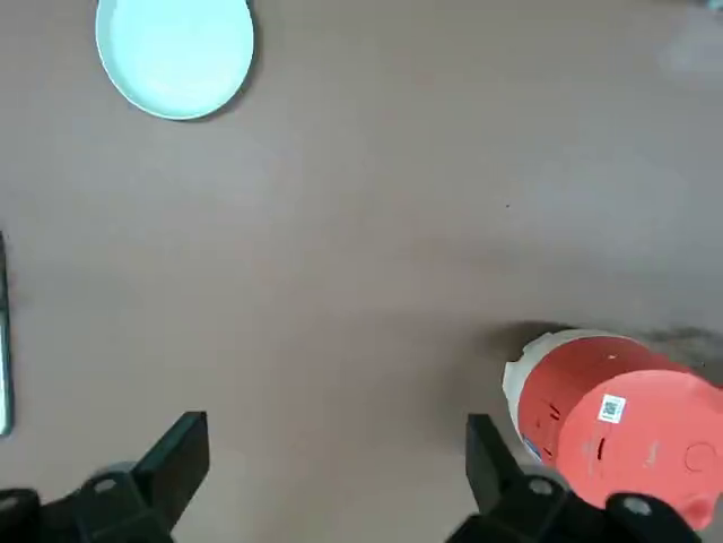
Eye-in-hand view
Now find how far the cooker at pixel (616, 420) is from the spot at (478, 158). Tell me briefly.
Straight line: 0.333 meters.
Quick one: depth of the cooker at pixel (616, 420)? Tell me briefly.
That's 0.416 meters.
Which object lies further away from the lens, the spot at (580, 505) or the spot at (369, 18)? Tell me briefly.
The spot at (369, 18), by depth.
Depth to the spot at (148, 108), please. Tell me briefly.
The camera is 0.535 meters from the spot at (148, 108).
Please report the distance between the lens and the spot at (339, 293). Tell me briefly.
Its depth is about 0.583 meters.
